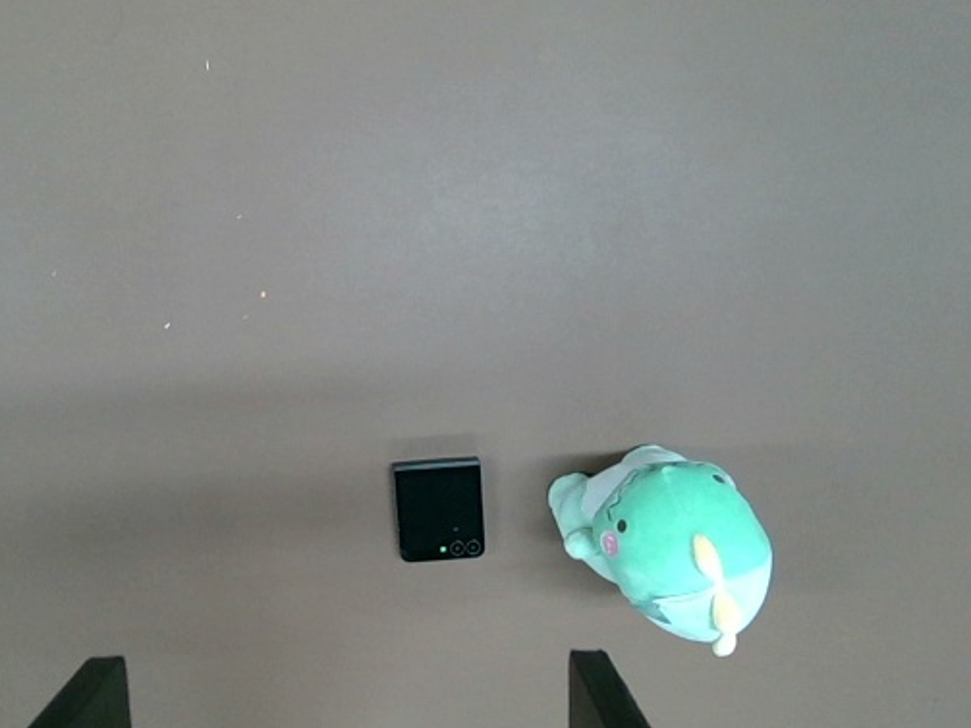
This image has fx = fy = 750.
1. What's the overall length of the plush toy, in centimeters? Just the number.
15.1
2. How far back from the lens is the plush toy, in centimeters? Just the number.
44.8
3. Not the length, the width: how wide is the plush toy, in centimeters? Just the number.
9.9
